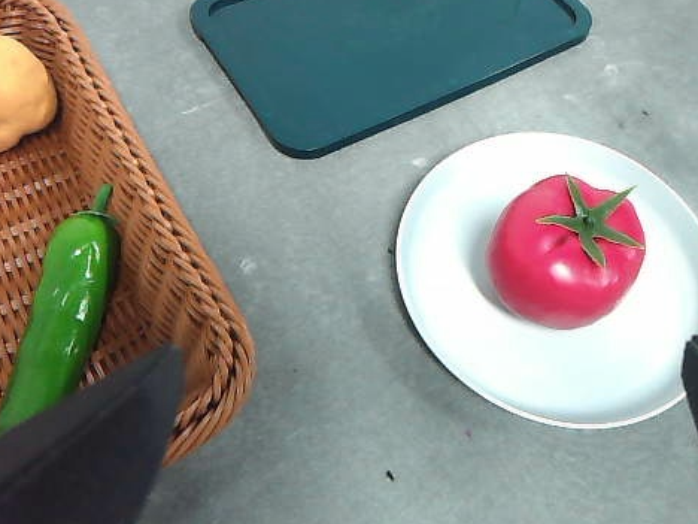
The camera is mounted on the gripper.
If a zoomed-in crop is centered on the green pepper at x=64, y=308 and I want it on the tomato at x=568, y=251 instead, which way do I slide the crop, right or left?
right

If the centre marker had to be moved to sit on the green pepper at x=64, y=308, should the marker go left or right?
left

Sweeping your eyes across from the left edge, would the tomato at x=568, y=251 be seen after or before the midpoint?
after

